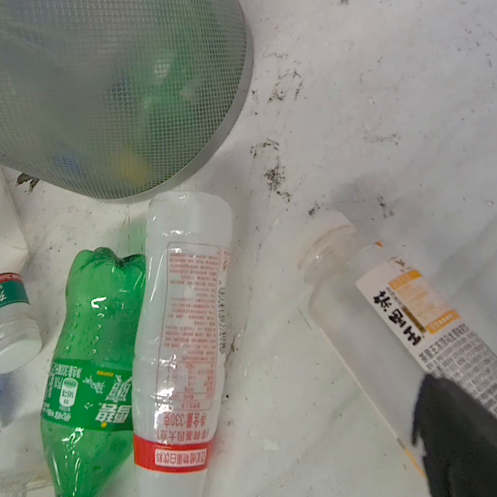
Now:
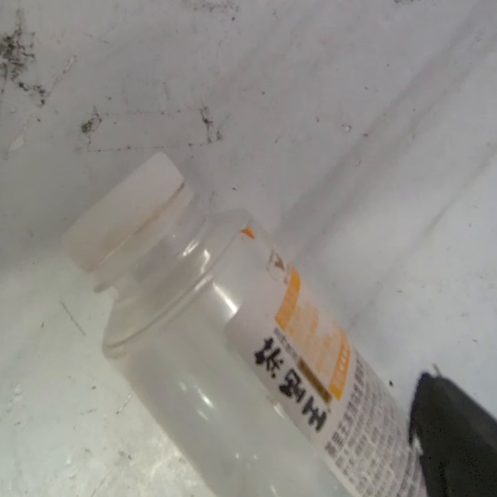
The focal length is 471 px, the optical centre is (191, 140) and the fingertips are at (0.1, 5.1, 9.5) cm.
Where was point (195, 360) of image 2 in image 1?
[347, 306]
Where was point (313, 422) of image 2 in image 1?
[410, 339]
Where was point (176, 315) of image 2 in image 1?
[335, 282]
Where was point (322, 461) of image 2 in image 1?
[415, 359]
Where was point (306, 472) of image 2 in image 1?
[404, 362]
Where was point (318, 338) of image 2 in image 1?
[423, 302]
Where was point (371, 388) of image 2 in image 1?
[468, 342]
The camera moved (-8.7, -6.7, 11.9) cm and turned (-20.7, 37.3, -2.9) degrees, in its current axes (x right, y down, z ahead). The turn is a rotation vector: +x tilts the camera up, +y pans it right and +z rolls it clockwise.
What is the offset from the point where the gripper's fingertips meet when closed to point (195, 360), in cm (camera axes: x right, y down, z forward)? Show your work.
In image 1: (347, 306)
Lens distortion: small
Corrected for the turn = (347, 306) rotated by (20.7, -37.3, 2.9) degrees = (22, 124)
Disparity in y = 124 − 360 = -236 px
Pixels from centre = 124 − 140 = -16 px
Depth = (focal length × move down − pixels from centre × move ahead) ÷ disparity = (471 × (-6.7) − (-16) × 11.9) ÷ (-236) = (-3155.7 − (-190.4)) ÷ (-236) = -2965.3 ÷ (-236) = 12.6 cm
Right of the camera ≈ 0.1 cm
Down from the camera ≈ 5.5 cm
From the fingertips = (right, down, depth) − fingertips = (0.1, 5.5, 12.6) − (0.1, 5.1, 9.5) = (0.0, 0.4, 3.1) cm
Between the fingers? no
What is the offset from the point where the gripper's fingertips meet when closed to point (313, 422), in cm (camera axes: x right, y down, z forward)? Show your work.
In image 1: (410, 339)
Lens distortion: small
Corrected for the turn = (410, 339) rotated by (20.7, -37.3, 2.9) degrees = (76, 148)
Disparity in y = 148 − 422 = -274 px
Pixels from centre = 148 − 140 = 8 px
Depth = (focal length × move down − pixels from centre × move ahead) ÷ disparity = (471 × (-6.7) − 8 × 11.9) ÷ (-274) = (-3155.7 − 95.2) ÷ (-274) = -3250.9 ÷ (-274) = 11.9 cm
Right of the camera ≈ 3.1 cm
Down from the camera ≈ 6.7 cm
From the fingertips = (right, down, depth) − fingertips = (3.1, 6.7, 11.9) − (0.1, 5.1, 9.5) = (3.0, 1.6, 2.4) cm
Between the fingers? no
